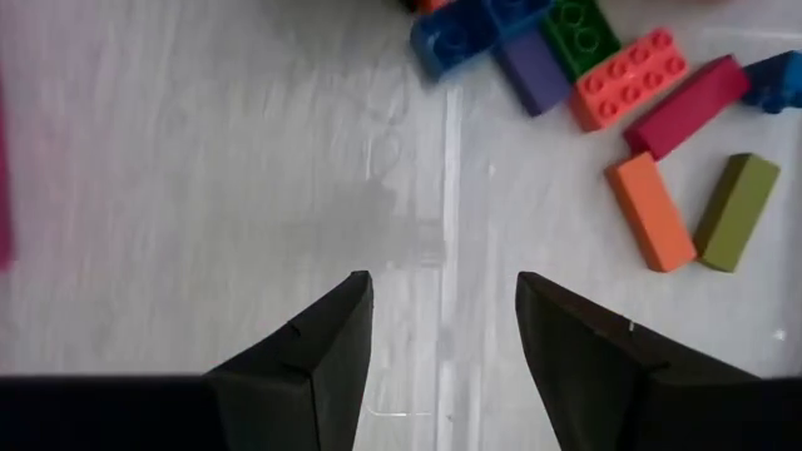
Should a stitched panorama frame go on the right or left edge to reveal more space on the side of the gripper opposite the long orange block near 649,211? Answer: Left
After rotating the image 180 degrees, would the long red block near 717,85 be shown lower than the green block near 742,192? Answer: Yes
Relative to the long orange block near 649,211, is the camera's pointing error a leftward one? Answer: Yes
Which way should the gripper move sideways to back away from the green block near 742,192, right or left, from the camera's view? Answer: Left
If you swept your eyes down from the top edge of the picture, which of the long orange block near 649,211 or the long red block near 717,85 would you come to first? Answer: The long red block
Taking the gripper as zero, is the green block near 742,192's sideways error toward the camera's right or left? Answer: Right
